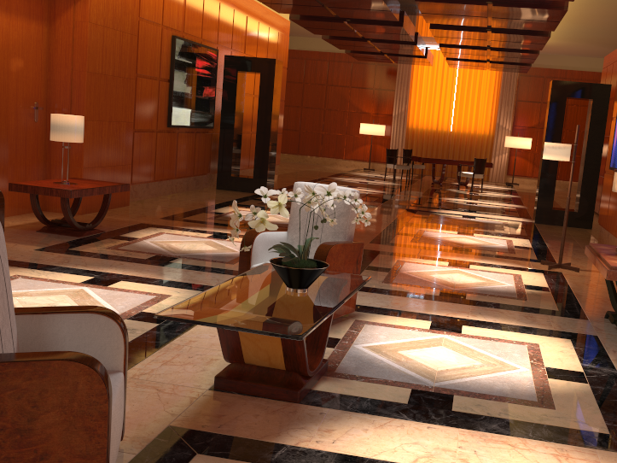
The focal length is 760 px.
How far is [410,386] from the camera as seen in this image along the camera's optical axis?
4267mm

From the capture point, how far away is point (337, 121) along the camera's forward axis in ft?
83.4

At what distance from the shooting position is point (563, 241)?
8602 mm

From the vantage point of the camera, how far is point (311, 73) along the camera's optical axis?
2544 centimetres

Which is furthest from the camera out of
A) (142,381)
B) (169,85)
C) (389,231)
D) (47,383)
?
(169,85)

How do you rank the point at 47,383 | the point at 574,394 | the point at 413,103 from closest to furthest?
the point at 47,383, the point at 574,394, the point at 413,103

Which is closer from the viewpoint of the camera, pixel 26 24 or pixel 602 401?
pixel 602 401

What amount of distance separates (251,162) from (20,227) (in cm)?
884

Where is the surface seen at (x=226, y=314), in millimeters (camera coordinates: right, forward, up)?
(-389, 3626, -397)

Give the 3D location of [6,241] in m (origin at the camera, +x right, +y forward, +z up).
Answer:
(-2.98, 7.63, -0.10)

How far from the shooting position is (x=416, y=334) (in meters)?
5.36

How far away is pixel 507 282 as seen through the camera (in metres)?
7.57

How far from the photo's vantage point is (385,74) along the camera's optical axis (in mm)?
24874

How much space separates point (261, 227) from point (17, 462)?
77.2 inches

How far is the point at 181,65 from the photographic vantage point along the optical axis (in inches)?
493

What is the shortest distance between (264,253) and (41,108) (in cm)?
501

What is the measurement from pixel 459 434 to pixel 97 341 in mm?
1754

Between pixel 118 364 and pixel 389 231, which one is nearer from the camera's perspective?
pixel 118 364

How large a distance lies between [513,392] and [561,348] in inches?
46.8

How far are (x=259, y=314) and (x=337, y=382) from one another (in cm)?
83

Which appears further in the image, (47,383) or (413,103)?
(413,103)

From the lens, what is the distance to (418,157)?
19.8 metres

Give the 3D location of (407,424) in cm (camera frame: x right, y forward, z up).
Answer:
(49, 372, -95)
